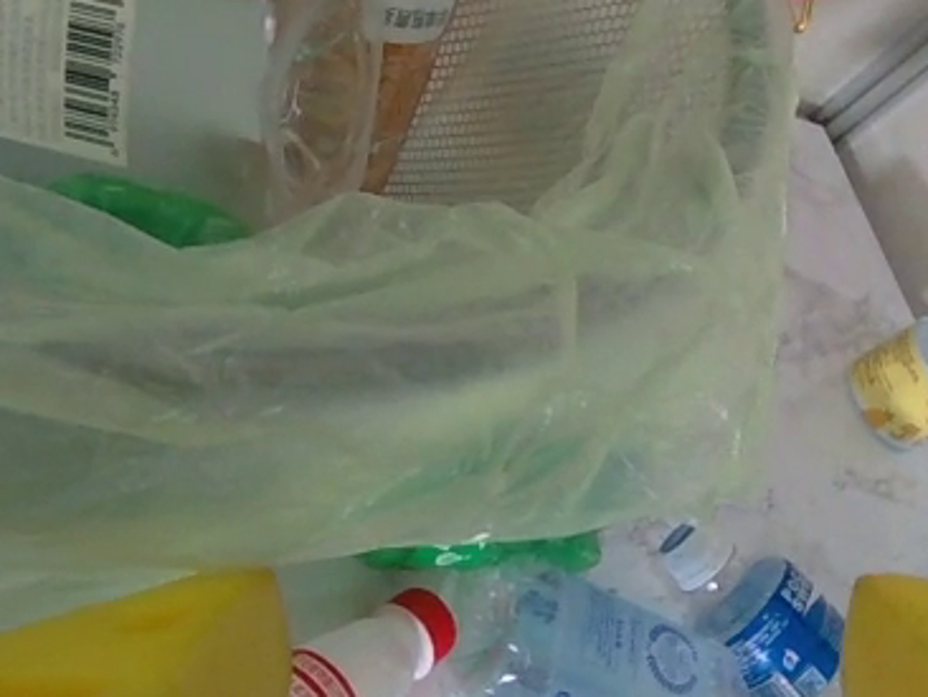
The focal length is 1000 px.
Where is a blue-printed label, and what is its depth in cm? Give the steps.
Position in the image: (789, 647)
Edge pixels: (755, 694), (825, 600)
Size in pixels = sqrt((825 - 755)^2 + (694 - 600)^2) = 117 px
Actual size ≈ 5.4 cm
Distance from the camera = focal length * actual size / size in pixels = 1000 * 5.4 / 117 = 46.2 cm
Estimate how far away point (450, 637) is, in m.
0.38
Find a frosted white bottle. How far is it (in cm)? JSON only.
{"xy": [353, 672], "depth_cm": 33.4}
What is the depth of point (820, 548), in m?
0.59
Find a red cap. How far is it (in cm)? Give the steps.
Position in the image: (427, 607)
Edge pixels: (408, 589), (452, 648)
Size in pixels = sqrt((452 - 408)^2 + (648 - 589)^2) = 74 px
Actual size ≈ 2.8 cm
Distance from the camera = focal length * actual size / size in pixels = 1000 * 2.8 / 74 = 37.8 cm
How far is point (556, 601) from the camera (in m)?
0.38
